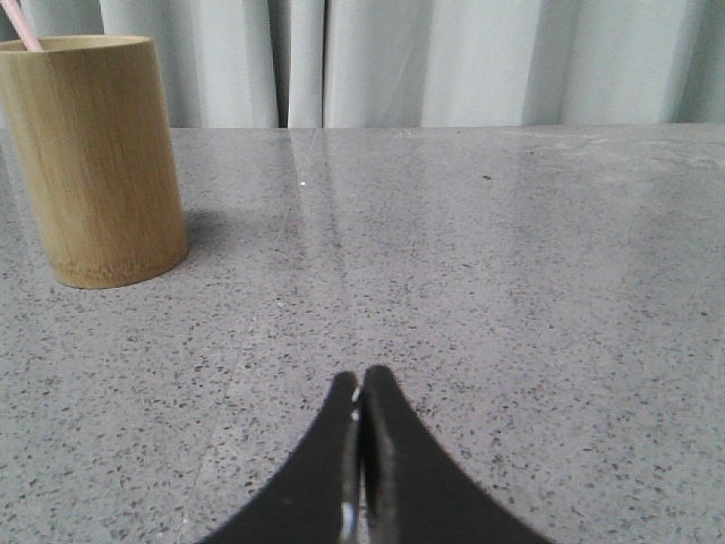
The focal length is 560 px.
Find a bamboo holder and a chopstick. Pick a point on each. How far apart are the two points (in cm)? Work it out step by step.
Bamboo holder: pixel (96, 159), depth ≈ 28.6 cm
Chopstick: pixel (20, 25), depth ≈ 30.3 cm
Gap in the image plane ≈ 8.9 cm
Depth gap = 30.3 − 28.6 = 1.7 cm
Straight-line distance = √(gap in the image plane² + depth gap²) = √(8.9² + 1.7²) = 9.1 cm
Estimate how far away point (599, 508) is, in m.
0.19
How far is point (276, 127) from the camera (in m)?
0.68
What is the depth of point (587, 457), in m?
0.21
